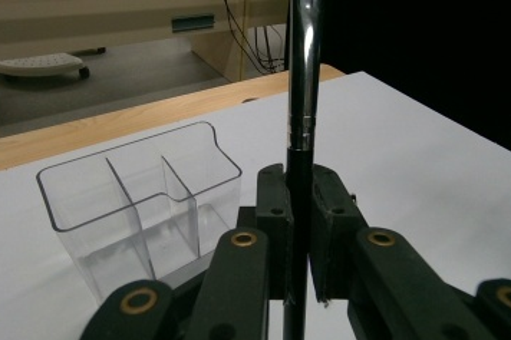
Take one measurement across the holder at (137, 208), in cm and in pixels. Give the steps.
Actual size ≈ 12.4 cm
Opposite edges: (60, 241), (239, 188)
Apparent size = √((239 − 60)² + (241 − 188)²) = 187 px
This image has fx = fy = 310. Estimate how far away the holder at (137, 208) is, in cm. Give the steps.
Depth = focal length × actual size / apparent size = 310 × 12.4 / 187 = 20.6 cm
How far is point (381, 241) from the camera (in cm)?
7.1
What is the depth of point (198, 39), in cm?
200.1
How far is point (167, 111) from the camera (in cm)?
48.9
